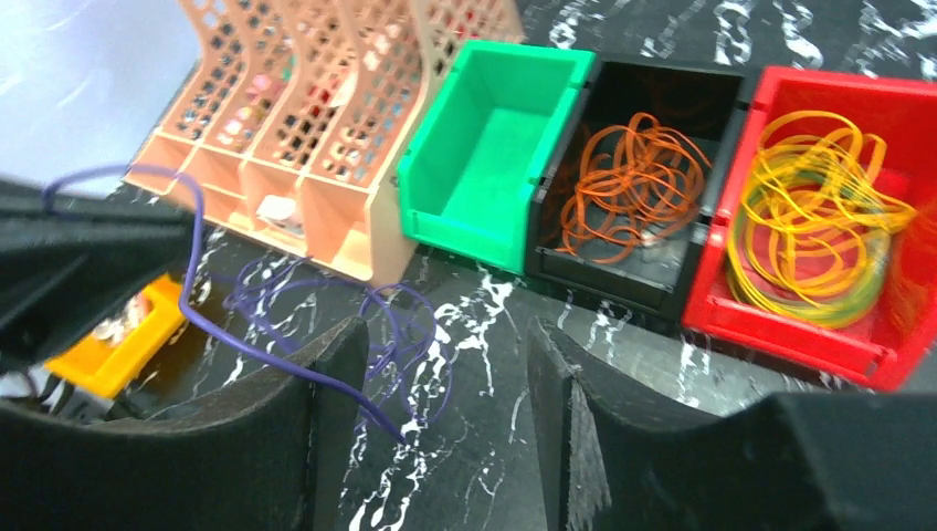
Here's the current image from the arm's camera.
What left-right shift would put the TCP in line with the black bin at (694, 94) (inches)?
right by 7.2
What's the along-axis gap between the gripper tips and the black bin (inches)? Just the number.
9.9
